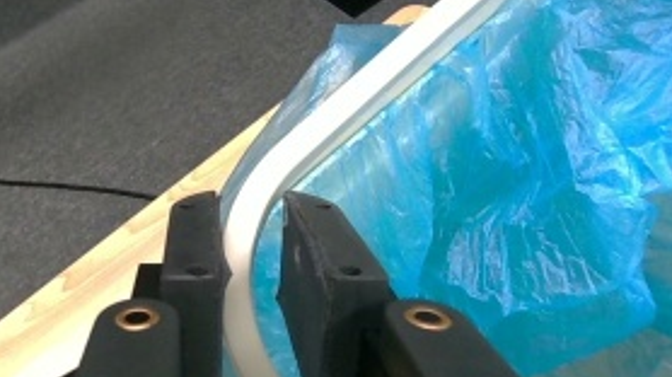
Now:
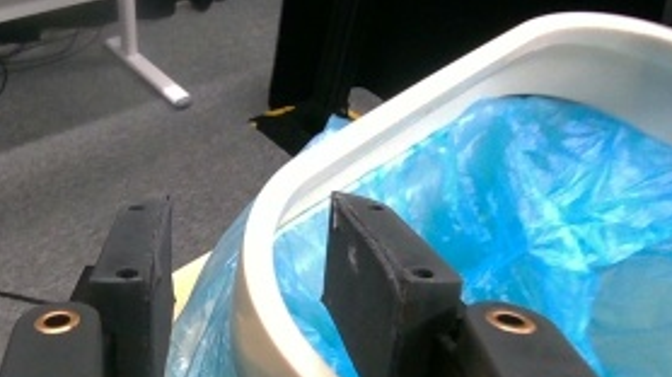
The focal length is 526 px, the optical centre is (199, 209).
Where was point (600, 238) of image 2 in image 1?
[666, 158]
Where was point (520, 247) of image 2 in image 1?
[564, 178]
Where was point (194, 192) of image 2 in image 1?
[220, 52]
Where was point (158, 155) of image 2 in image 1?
[177, 17]
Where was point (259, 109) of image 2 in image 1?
out of view
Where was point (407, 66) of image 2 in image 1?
out of view
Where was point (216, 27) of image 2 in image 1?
out of view
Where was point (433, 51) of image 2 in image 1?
out of view
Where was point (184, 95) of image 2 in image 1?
out of view
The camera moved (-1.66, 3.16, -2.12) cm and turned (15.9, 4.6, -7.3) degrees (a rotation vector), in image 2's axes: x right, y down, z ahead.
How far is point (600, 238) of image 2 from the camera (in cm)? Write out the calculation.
Same point in image 1: (666, 158)
Lens distortion: small
With the camera's turn undone = (666, 158) rotated by (-15.9, -4.6, 7.3) degrees = (600, 359)
Shift in y = 359 - 238 = 121 px
Pixels from centre = 359 - 209 = 150 px
Depth = (focal length × move down - pixels from centre × move ahead) / shift = (526 × 3.16 - 150 × (-2.12)) / 121 = (1662.16 - (-318)) / 121 = 1980.16 / 121 = 16.4 cm
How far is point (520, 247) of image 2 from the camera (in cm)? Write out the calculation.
Same point in image 1: (564, 178)
Lens distortion: small
With the camera's turn undone = (564, 178) rotated by (-15.9, -4.6, 7.3) degrees = (507, 367)
Shift in y = 367 - 247 = 120 px
Pixels from centre = 367 - 209 = 158 px
Depth = (focal length × move down - pixels from centre × move ahead) / shift = (526 × 3.16 - 158 × (-2.12)) / 120 = (1662.16 - (-334.96)) / 120 = 1997.12 / 120 = 16.6 cm
